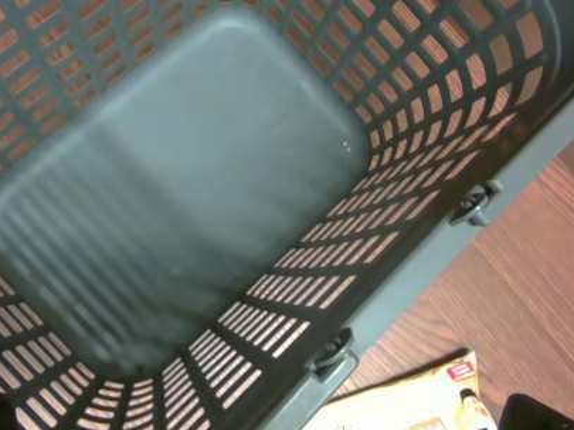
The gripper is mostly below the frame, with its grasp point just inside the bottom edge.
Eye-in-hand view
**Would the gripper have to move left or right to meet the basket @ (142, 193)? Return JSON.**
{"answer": "left"}

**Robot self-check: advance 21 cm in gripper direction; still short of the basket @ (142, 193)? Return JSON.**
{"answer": true}

